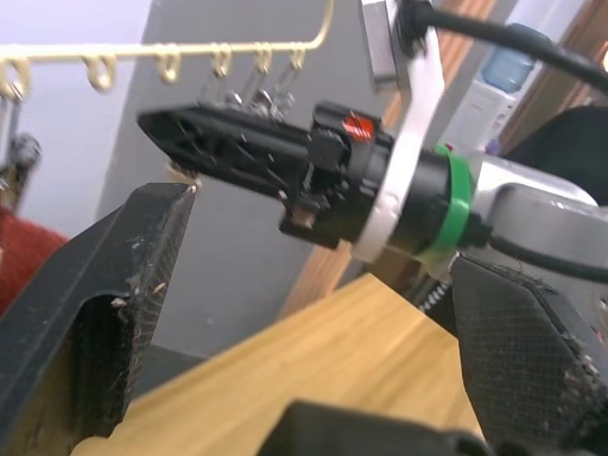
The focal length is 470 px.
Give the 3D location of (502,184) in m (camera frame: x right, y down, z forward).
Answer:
(0.087, -0.019, 0.205)

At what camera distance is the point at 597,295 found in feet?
0.647

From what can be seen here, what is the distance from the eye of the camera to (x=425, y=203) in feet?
0.653

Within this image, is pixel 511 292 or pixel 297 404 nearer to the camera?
pixel 297 404

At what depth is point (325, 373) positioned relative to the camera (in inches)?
17.70

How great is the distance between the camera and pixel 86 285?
0.202 feet

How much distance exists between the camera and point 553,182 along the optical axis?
8.50 inches

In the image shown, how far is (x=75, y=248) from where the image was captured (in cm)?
6.8

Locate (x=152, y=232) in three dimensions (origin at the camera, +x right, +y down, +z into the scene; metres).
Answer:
(-0.024, 0.001, 0.073)

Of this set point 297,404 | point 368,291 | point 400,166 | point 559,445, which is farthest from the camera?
point 368,291

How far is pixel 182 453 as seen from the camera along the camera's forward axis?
34.7cm

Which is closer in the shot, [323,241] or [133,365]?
[133,365]

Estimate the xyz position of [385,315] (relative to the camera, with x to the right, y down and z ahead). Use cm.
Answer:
(9.5, 10.2, 55.2)

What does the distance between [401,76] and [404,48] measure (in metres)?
0.011

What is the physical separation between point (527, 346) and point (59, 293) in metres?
0.070

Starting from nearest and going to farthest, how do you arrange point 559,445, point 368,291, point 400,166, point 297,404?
point 297,404 → point 559,445 → point 400,166 → point 368,291

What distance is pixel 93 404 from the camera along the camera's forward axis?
6.8 centimetres

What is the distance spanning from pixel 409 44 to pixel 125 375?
0.516 ft

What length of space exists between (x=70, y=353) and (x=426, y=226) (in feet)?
0.547

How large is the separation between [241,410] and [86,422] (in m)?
0.346

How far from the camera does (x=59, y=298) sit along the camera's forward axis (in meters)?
0.060

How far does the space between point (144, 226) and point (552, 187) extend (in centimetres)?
19.4
